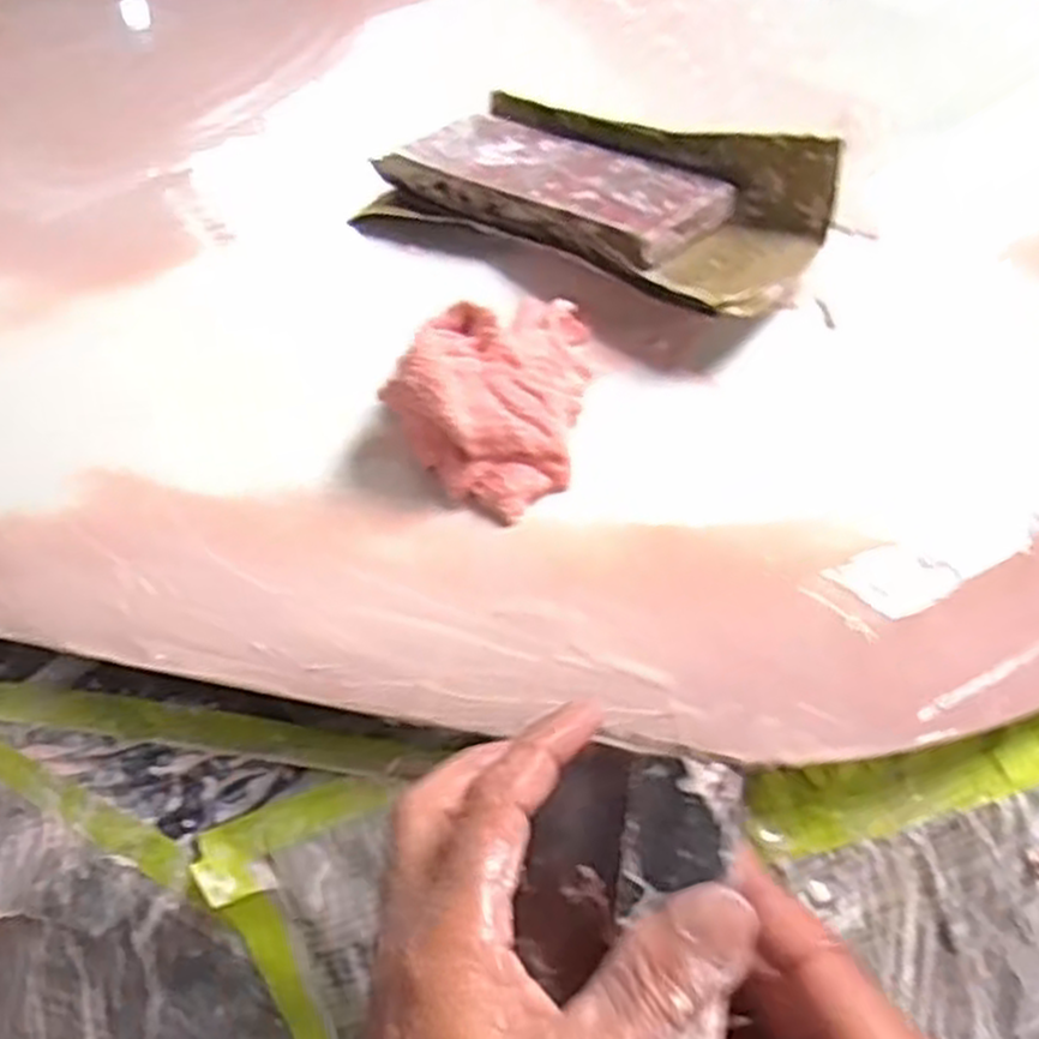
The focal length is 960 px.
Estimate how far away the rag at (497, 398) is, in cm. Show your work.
Edges: (490, 309), (490, 516)
Real span ≈ 9.2 cm
Span in pixels = 516 - 309 = 207 px
Distance = focal length * real span / span in pixels = 960 * 9.2 / 207 = 42.7 cm
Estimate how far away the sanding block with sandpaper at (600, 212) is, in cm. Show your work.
Edges: (371, 163), (829, 228)
Real span ≈ 24.3 cm
Span in pixels = sqrt((829 - 371)^2 + (228 - 163)^2) = 463 px
Distance = focal length * real span / span in pixels = 960 * 24.3 / 463 = 50.4 cm
